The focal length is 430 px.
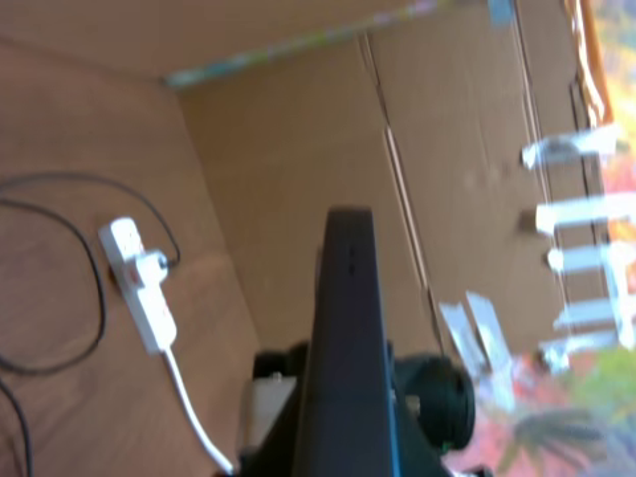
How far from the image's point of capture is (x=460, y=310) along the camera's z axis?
0.993 m

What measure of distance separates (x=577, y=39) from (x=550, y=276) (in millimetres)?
505

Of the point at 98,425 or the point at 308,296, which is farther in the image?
the point at 308,296

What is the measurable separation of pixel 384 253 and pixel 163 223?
0.476m

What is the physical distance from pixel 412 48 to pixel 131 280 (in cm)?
69.7

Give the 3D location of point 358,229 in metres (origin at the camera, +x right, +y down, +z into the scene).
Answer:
(0.011, -0.002, 0.116)

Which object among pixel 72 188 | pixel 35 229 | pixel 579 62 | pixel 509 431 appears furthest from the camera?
pixel 509 431

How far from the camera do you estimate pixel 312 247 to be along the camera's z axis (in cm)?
101.8

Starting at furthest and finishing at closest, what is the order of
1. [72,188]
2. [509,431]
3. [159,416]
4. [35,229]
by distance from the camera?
[509,431] → [159,416] → [72,188] → [35,229]

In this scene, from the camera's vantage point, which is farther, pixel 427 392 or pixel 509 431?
pixel 509 431

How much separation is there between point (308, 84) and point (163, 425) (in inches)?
27.88

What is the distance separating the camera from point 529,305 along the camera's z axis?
965 mm

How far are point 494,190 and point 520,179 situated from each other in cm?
5.8

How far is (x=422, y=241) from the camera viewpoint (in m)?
0.971

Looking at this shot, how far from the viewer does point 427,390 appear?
10.49 inches

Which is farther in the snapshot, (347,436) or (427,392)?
(427,392)

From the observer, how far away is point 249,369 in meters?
1.006

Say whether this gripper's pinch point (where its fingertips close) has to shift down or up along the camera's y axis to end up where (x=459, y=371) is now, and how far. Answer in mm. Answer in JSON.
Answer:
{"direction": "down", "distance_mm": 55}

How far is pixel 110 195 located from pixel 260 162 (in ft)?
1.217

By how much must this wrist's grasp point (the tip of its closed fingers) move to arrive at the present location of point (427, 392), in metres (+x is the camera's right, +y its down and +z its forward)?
(0.062, 0.063, 0.171)

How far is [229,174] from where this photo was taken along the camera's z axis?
3.319ft

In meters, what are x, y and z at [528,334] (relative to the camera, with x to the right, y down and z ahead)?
(0.499, 0.228, 0.981)

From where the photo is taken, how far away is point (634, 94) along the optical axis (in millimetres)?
831

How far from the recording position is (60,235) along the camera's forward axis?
0.581 metres

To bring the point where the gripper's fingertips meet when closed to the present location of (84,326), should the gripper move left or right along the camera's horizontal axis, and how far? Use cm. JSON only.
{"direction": "left", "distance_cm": 30.9}

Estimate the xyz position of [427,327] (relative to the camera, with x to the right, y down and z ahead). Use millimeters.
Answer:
(263, 215, 1015)

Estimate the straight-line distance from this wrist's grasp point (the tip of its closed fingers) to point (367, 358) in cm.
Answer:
2.0
